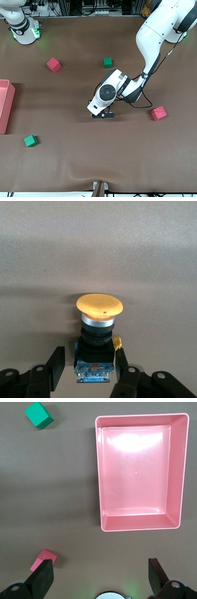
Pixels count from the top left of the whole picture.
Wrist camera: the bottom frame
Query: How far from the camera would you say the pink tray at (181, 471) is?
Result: It's roughly 17.3 inches from the lens.
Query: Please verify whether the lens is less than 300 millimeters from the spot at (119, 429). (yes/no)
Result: no
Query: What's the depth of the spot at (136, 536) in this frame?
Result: Around 23.8 inches.
